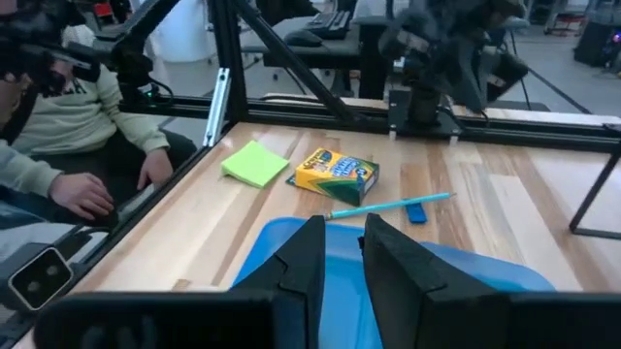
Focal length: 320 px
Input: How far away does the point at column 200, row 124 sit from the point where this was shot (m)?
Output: I'd say 0.649m.
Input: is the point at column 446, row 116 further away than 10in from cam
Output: Yes.
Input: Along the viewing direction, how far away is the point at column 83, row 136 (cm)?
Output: Estimated at 96.4cm.
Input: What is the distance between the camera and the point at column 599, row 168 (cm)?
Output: The depth is 48.9cm.
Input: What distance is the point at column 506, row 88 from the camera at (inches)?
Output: 15.4in or so.
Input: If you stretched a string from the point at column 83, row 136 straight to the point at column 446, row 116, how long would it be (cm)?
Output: Roughly 103.2cm in a straight line.
